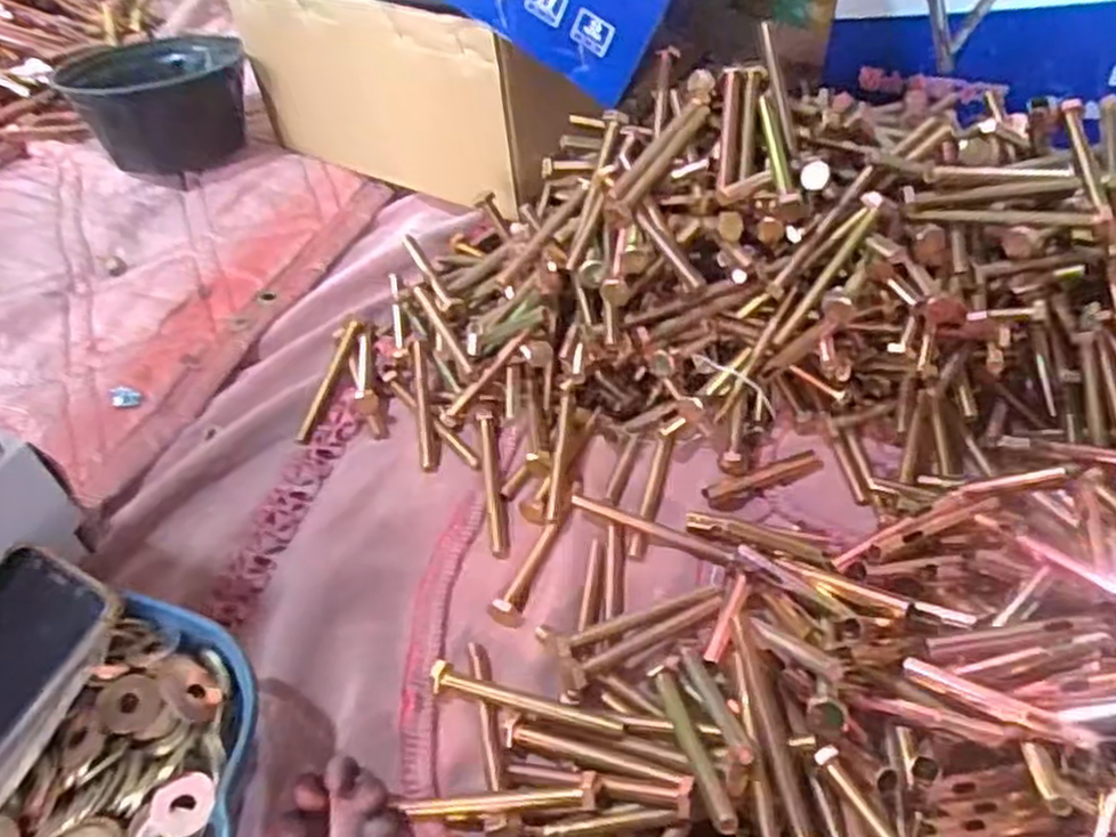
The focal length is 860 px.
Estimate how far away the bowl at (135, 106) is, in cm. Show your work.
Edges: (49, 80), (243, 80)
Physical size ≈ 17.4 cm
Size in pixels = 243 − 49 = 194 px
Distance = focal length × physical size / size in pixels = 860 × 17.4 / 194 = 77.1 cm
